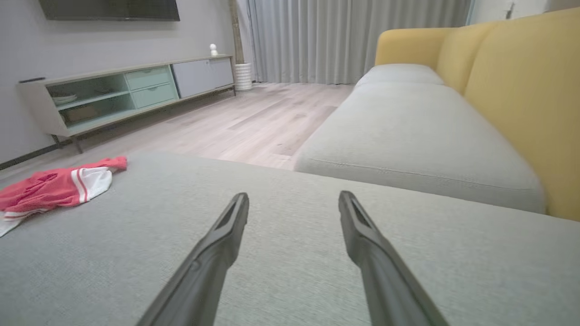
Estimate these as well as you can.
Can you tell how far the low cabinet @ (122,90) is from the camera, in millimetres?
Somewhere near 1768 millimetres.
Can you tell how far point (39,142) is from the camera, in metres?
It's roughly 1.567 metres from the lens.
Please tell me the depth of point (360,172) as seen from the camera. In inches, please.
Roughly 20.8 inches from the viewpoint.
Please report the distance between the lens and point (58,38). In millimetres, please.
About 1512 millimetres from the camera.
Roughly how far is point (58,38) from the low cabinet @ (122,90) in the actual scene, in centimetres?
It's about 51.6 centimetres.
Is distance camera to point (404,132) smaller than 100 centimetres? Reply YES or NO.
YES.
